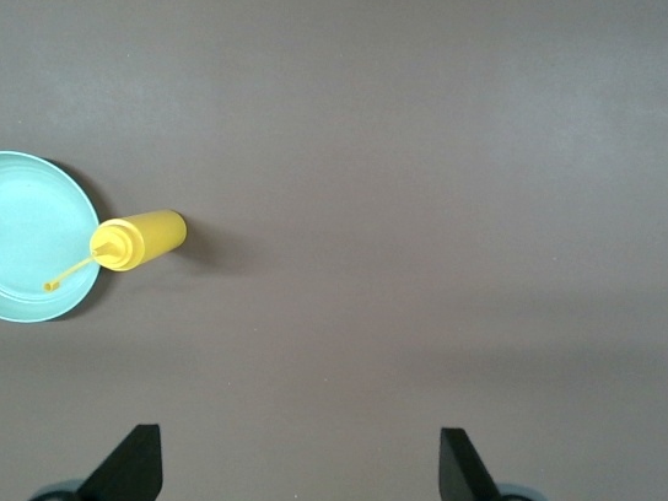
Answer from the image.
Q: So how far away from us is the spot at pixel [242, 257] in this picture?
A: about 22.3 in
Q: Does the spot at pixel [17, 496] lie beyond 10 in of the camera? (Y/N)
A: Y
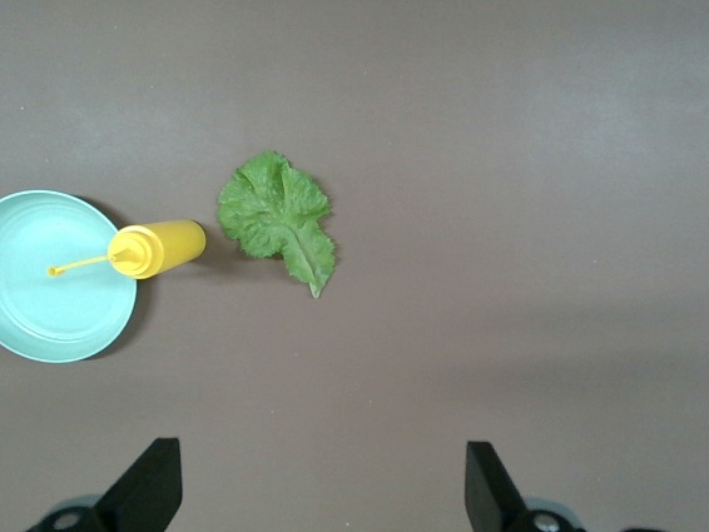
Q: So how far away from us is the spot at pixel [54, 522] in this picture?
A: about 4.0 in
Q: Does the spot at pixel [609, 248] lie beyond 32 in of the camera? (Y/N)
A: N
